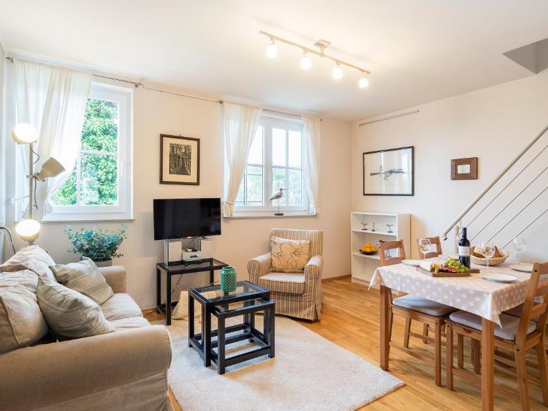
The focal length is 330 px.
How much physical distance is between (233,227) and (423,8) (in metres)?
2.99

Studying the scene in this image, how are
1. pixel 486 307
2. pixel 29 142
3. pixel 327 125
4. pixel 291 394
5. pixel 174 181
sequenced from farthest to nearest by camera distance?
pixel 327 125, pixel 174 181, pixel 29 142, pixel 291 394, pixel 486 307

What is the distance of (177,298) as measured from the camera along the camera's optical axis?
3747 mm

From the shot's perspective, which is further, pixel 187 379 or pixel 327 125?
pixel 327 125

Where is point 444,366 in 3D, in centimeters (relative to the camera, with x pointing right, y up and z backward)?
(128, -121, -246)

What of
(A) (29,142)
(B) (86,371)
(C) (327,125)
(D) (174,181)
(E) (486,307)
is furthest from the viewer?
(C) (327,125)

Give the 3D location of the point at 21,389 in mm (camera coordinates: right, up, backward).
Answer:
(-938, -683, -1233)

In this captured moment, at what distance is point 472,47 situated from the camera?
9.01ft

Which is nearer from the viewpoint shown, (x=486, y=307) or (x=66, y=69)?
(x=486, y=307)

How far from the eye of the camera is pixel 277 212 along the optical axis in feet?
15.2

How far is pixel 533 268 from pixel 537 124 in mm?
2316

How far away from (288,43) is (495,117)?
2568 mm

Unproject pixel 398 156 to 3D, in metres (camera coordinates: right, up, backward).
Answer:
(1.77, 0.69, -4.65)

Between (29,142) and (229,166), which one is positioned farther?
(229,166)

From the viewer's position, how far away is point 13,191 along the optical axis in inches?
117

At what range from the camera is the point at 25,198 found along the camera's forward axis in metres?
3.02

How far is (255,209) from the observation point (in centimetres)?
445

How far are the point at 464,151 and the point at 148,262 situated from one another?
3.90 m

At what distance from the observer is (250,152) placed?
4425 millimetres

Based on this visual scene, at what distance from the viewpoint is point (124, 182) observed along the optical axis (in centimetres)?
356

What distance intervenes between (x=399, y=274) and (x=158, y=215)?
2431 mm

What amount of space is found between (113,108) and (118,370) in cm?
294

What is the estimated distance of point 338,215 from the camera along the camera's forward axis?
521 cm
